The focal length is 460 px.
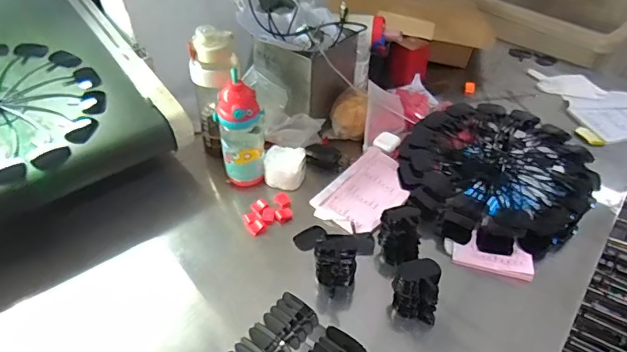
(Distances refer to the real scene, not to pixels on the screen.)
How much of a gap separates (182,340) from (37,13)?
723mm

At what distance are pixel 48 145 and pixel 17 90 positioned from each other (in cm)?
13.8

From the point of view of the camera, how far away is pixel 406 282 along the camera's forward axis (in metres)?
0.64

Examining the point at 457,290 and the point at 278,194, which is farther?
the point at 457,290

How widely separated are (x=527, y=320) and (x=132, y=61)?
1.34 m

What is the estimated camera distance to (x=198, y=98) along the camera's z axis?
94.4cm

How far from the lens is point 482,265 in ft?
2.43

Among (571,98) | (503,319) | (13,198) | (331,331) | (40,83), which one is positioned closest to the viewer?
(331,331)

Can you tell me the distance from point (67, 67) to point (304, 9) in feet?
1.51

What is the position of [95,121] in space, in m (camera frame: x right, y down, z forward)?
(-0.380, -0.095, 0.800)

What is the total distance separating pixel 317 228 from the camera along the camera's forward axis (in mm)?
802

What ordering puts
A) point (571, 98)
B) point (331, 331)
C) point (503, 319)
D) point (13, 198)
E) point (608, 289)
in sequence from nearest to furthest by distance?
point (331, 331)
point (13, 198)
point (571, 98)
point (608, 289)
point (503, 319)

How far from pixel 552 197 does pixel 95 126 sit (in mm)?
813

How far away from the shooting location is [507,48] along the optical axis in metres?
1.28

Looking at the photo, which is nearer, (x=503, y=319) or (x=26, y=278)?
(x=26, y=278)

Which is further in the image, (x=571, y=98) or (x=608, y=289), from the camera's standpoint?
(x=608, y=289)

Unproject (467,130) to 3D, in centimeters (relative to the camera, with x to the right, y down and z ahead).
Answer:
(31.1, -9.3, 93.0)

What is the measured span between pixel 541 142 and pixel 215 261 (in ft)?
2.17

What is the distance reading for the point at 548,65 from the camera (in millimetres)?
1235

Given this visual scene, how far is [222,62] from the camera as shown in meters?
0.80

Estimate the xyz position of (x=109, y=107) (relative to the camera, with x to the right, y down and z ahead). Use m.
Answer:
(-0.365, -0.123, 0.820)

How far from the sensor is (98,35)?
924 millimetres

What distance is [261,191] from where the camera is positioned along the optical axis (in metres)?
0.88
